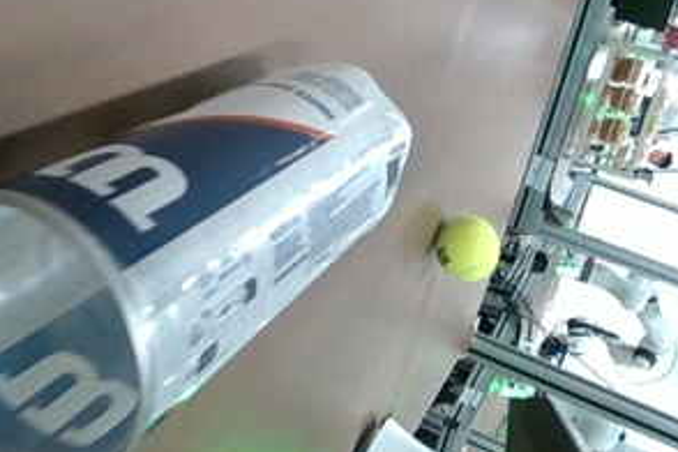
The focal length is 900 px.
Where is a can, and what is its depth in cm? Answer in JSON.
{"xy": [86, 291], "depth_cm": 21.8}
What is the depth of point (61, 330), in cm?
22.3
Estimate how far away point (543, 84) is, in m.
1.37
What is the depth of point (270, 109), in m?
0.30
